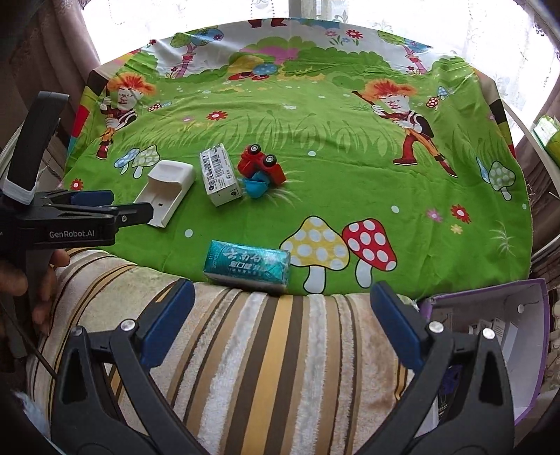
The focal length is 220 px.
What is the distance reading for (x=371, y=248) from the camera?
0.20 m

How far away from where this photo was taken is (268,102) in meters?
0.34

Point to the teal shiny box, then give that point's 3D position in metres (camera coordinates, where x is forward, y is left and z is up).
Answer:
(248, 266), at (0.166, 0.027, -0.038)

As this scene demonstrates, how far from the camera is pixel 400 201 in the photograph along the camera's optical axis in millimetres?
225

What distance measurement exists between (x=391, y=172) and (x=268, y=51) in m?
0.43

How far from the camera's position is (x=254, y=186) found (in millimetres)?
223

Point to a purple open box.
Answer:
(525,315)

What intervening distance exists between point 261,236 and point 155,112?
383 millimetres

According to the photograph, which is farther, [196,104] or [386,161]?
[196,104]

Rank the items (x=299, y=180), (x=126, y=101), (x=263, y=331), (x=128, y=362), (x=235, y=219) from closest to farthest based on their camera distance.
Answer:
(x=128, y=362), (x=263, y=331), (x=235, y=219), (x=299, y=180), (x=126, y=101)

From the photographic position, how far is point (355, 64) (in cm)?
38.7

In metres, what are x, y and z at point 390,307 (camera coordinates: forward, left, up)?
(0.084, -0.049, -0.041)

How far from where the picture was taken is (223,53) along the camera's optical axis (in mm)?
417

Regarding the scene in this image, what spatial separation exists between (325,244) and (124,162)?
34.3 cm

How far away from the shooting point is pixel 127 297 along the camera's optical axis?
121 mm

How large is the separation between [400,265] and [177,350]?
0.20 meters

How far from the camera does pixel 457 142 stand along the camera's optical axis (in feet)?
0.81

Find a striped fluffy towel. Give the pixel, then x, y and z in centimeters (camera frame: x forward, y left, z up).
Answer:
(266, 336), at (11.1, 1.0, -6.8)

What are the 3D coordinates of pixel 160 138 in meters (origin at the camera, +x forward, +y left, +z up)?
(0.307, 0.210, 0.135)

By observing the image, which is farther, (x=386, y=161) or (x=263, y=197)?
(x=386, y=161)
